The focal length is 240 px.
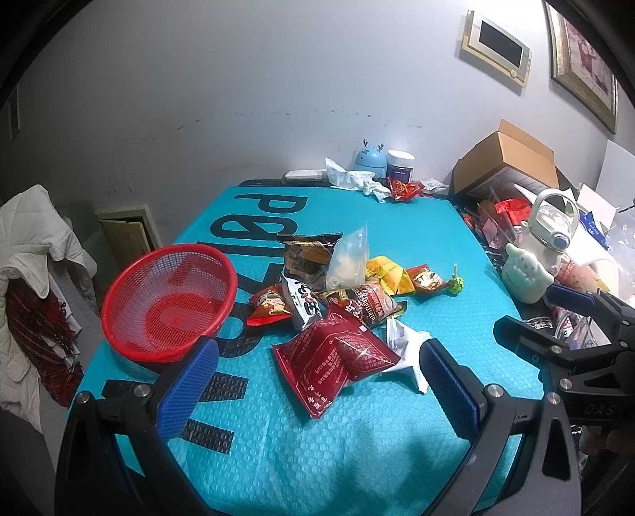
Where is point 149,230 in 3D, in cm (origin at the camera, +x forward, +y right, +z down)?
(81.4, -67.7, -15.7)

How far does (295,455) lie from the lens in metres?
0.17

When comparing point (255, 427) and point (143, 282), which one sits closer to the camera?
point (255, 427)

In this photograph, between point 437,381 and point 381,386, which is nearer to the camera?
point 437,381

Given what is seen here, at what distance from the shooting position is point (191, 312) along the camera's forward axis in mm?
288

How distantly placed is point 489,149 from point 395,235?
328 mm

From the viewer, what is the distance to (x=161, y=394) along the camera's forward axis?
0.06m

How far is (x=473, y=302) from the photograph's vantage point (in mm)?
299

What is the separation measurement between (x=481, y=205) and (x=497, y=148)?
0.526 feet

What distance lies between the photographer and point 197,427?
178 mm

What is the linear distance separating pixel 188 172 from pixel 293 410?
756 millimetres

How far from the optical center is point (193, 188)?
0.70 metres

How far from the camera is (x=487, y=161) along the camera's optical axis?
417 millimetres

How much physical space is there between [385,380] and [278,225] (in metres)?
0.33

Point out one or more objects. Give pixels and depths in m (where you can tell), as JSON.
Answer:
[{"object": "red mesh basket", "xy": [169, 302]}, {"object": "dark red packet", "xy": [333, 361], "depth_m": 0.193}, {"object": "counter", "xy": [357, 457], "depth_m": 0.166}]

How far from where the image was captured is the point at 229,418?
7.50 inches

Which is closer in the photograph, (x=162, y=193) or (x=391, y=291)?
(x=391, y=291)

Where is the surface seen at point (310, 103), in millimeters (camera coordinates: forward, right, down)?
(525, -13, -427)
